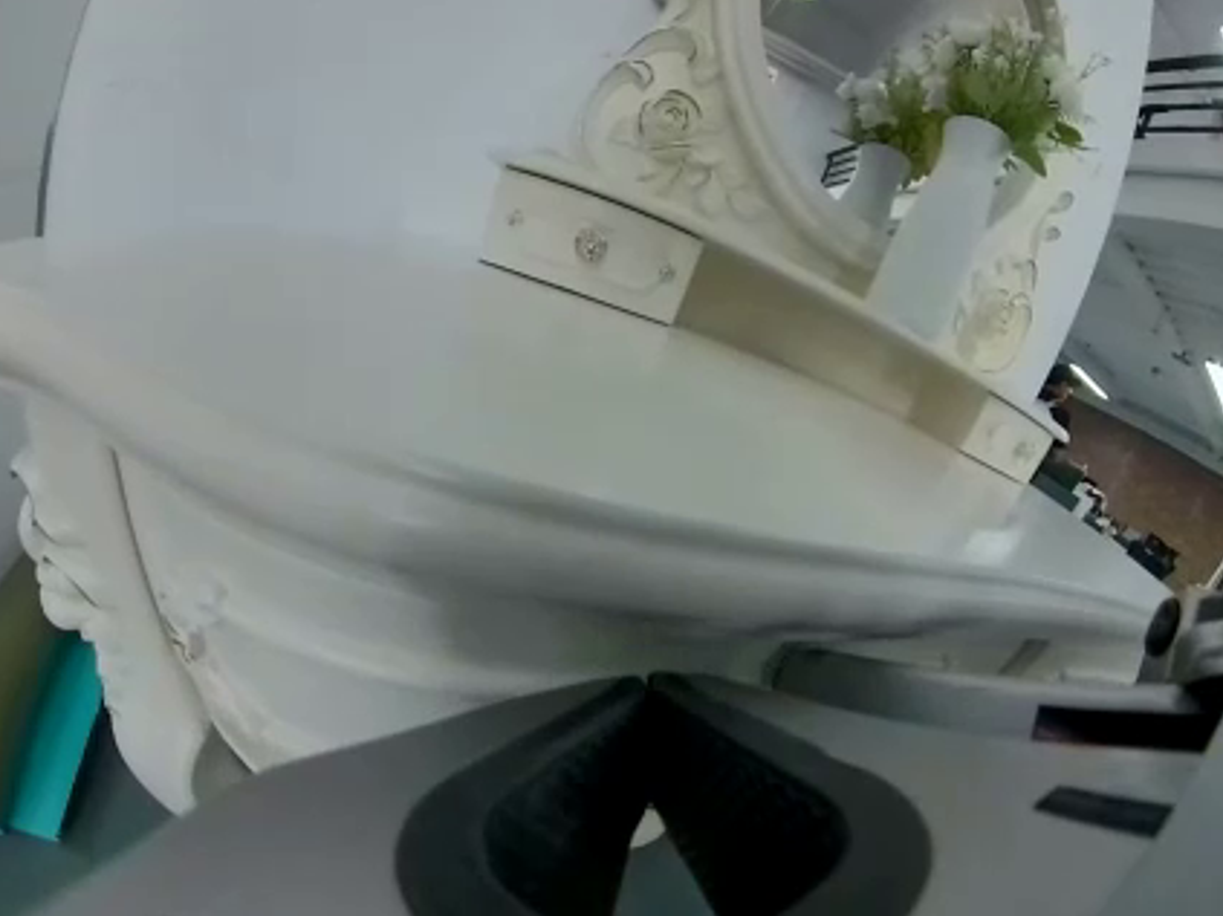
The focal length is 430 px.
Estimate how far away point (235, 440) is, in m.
0.061
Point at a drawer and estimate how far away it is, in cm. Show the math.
Location: (576, 241)
Edges: (574, 290), (606, 199)
Span in pixels = √((606 - 574)² + (290 - 199)²) = 96 px
Actual span ≈ 7.3 cm
Depth = focal length × actual span / span in pixels = 430 × 7.3 / 96 = 32.7 cm
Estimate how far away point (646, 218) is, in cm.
31.0
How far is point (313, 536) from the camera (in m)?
0.068
